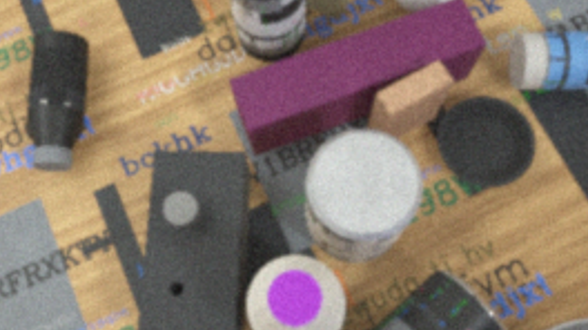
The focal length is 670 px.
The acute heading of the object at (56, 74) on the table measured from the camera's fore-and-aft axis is 1 degree.
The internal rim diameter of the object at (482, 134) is 66 mm.
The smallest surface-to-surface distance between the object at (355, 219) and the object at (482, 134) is 44 mm.
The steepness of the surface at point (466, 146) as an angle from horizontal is 0 degrees.
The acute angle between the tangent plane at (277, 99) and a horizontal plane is 0 degrees.
